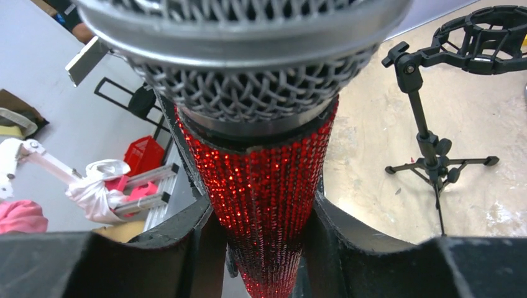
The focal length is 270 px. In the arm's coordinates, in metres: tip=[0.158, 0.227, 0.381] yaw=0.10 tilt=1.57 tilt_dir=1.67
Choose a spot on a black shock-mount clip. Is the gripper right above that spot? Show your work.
Black shock-mount clip: pixel (429, 139)
Going straight down, the gripper lands: below the picture
Offset right in the picture ≈ 0.114 m
Offset up in the picture ≈ 0.152 m
Picture right, in the arm's axes = (cos(yaw), sin(yaw)) = (cos(0.10), sin(0.10)) = (0.995, 0.100)
Picture up, in the arm's axes = (-sin(yaw), cos(yaw)) = (-0.100, 0.995)
Move = offset right × picture right + offset up × picture up = 0.114 × (0.995, 0.100) + 0.152 × (-0.100, 0.995) = (0.098, 0.163) m
New position = tip + move = (0.158, 0.227) + (0.098, 0.163) = (0.256, 0.390) m
Length of the move = √(0.098² + 0.163²) = 0.190 m
Lined up (within 0.02 m)? 0.190 ≥ 0.02, so no
